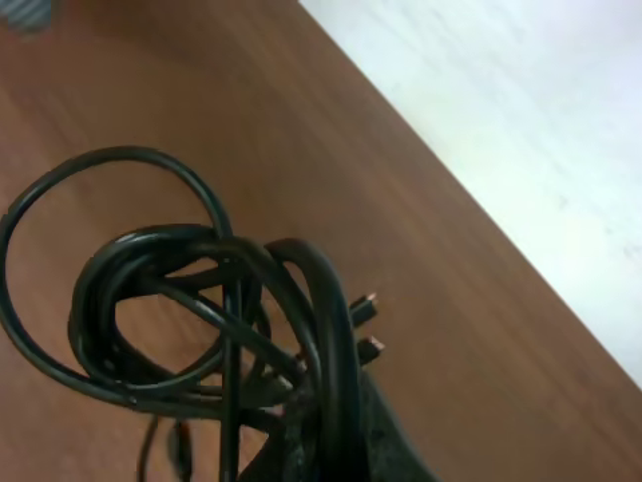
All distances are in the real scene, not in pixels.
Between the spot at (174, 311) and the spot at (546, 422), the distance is 16.3 inches.
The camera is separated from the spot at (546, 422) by 18.5 inches.
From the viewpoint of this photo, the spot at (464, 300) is 20.2 inches away.
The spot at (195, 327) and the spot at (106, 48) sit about 13.9 inches from each other.
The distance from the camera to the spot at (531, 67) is 18.3 inches.
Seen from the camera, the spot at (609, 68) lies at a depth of 16.1 inches.
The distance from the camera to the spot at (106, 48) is 20.5 inches.
